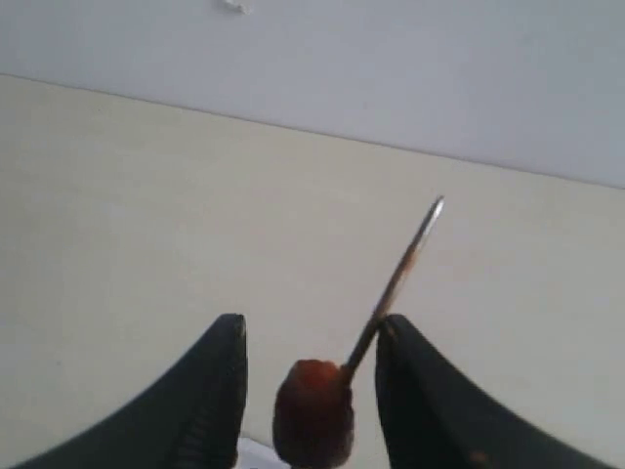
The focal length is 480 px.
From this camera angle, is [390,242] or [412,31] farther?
[390,242]

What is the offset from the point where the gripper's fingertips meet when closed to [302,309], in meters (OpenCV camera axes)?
(-0.006, 0.034, 0.224)

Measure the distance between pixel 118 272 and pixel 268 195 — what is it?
12.9 cm

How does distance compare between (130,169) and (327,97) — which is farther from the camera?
(130,169)

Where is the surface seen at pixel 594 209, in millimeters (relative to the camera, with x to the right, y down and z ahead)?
(207, -5, 355)

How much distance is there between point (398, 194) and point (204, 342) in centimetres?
29.6

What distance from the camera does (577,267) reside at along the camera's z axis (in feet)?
1.11

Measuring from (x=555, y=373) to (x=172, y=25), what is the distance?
13.65 inches

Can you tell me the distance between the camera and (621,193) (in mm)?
357

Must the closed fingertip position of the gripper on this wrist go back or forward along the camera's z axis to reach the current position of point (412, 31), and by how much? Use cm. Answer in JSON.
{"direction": "forward", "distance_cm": 15.9}

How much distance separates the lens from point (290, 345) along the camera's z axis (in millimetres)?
333

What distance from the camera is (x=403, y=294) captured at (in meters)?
0.34

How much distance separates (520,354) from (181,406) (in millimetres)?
292

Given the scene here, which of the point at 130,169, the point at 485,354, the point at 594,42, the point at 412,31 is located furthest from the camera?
the point at 130,169

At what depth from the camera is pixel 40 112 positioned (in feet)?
1.50

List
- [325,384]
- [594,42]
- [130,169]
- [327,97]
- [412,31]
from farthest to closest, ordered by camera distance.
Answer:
[130,169] → [327,97] → [412,31] → [594,42] → [325,384]

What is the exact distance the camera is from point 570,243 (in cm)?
34.5

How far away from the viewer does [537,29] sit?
25.4 cm

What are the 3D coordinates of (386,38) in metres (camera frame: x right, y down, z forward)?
(0.045, -0.107, 0.290)

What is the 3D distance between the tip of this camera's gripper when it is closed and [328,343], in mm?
218

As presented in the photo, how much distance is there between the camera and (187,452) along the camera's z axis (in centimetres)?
6.6

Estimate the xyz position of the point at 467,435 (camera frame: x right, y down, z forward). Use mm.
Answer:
(22, 31, 69)

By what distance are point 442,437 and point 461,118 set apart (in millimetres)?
298

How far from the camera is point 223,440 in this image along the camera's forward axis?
94 millimetres

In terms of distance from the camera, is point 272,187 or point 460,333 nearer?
point 460,333

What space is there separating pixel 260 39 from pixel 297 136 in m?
0.10

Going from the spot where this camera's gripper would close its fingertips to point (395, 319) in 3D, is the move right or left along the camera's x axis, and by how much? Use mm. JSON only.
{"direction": "right", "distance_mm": 20}
